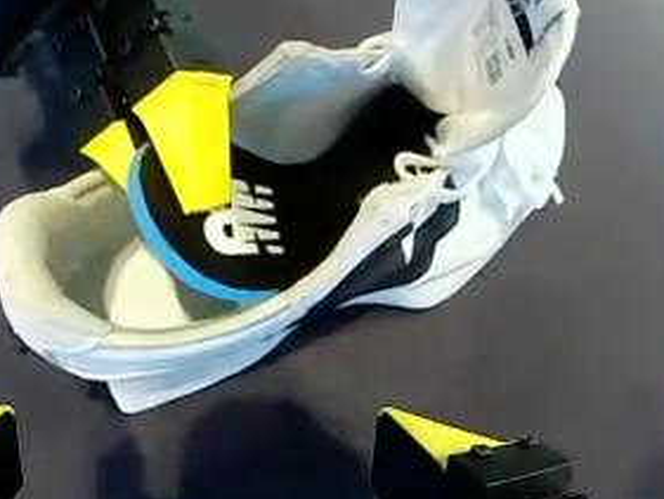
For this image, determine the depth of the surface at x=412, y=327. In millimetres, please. 251 millimetres
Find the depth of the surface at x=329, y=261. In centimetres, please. 15 centimetres
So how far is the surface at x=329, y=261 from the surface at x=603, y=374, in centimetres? 22 centimetres
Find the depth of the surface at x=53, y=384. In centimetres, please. 21 centimetres
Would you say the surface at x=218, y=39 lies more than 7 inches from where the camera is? yes
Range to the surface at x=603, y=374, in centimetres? 26 centimetres
